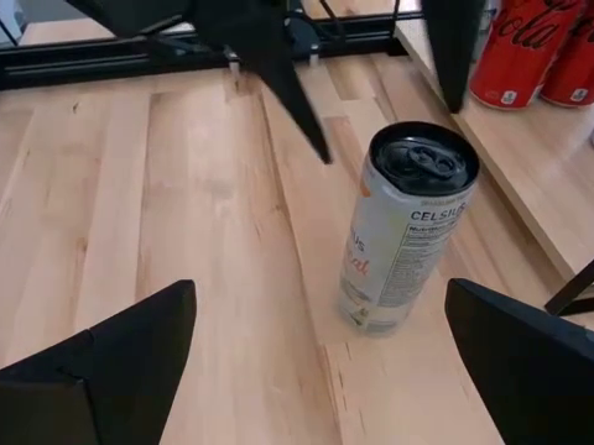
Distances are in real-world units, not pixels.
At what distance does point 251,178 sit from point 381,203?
0.227 meters

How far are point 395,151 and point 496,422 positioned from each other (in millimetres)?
140

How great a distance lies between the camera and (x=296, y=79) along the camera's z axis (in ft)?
0.524

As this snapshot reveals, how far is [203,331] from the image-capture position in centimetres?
30.6

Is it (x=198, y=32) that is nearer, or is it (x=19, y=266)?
(x=198, y=32)

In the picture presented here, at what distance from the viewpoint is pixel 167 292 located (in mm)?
95

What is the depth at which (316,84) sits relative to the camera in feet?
1.691

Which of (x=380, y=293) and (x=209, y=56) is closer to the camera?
(x=380, y=293)

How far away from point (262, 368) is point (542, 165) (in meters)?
0.299

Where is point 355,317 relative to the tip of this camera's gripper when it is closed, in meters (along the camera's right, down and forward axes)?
(0.035, 0.051, 0.186)

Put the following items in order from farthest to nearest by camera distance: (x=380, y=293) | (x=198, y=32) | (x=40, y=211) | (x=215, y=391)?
(x=40, y=211) → (x=215, y=391) → (x=380, y=293) → (x=198, y=32)

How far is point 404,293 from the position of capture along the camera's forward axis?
25.3cm

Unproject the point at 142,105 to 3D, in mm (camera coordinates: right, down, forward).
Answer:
(-189, -143, 484)

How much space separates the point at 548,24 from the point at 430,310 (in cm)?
25.8

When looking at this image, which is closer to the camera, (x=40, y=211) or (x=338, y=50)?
(x=40, y=211)

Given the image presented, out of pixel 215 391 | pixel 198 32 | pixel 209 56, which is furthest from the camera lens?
pixel 209 56

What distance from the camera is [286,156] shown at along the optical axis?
1.412ft

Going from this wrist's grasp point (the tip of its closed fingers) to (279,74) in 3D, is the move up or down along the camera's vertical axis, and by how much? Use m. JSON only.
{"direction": "up", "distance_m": 0.077}

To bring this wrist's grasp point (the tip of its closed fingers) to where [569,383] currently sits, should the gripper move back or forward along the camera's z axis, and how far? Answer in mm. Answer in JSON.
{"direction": "back", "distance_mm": 43}

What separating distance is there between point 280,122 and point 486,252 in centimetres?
25.9

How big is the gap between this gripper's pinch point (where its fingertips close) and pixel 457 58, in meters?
0.123

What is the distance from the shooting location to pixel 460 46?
16.7 cm

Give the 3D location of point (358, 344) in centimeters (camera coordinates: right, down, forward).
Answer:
(4.6, 9.2, 30.3)

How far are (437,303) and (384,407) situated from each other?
9.6cm

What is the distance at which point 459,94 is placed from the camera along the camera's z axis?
0.179 metres

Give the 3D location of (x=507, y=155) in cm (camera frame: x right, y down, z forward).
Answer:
(19.2, -6.1, 36.8)

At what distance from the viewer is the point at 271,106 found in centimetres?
48.5
